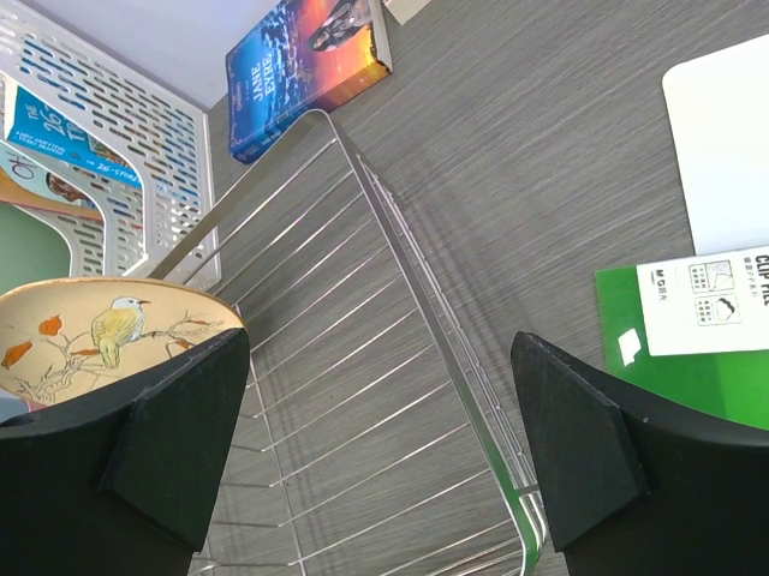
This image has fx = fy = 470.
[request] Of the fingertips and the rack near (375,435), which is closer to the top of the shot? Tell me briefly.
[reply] The fingertips are closer to the top edge than the rack near (375,435).
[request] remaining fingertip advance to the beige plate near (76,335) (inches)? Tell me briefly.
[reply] Still 5 inches.
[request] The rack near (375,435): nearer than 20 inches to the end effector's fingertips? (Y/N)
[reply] Y
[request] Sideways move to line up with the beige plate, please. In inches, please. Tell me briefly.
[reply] Approximately 10 inches left.
